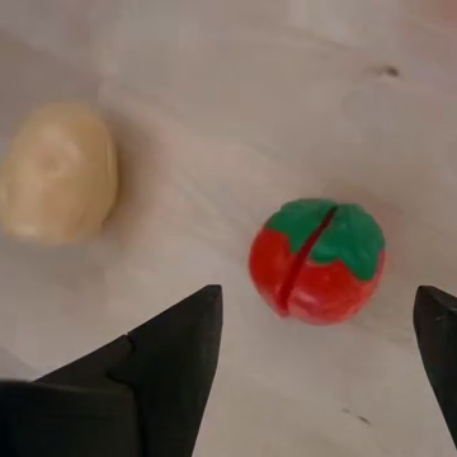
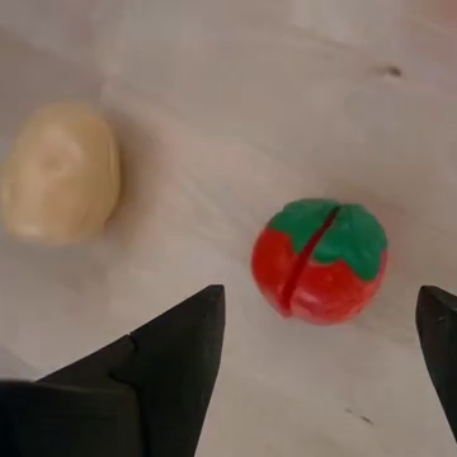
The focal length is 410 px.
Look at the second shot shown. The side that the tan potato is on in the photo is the left.
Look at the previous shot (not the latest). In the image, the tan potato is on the left.
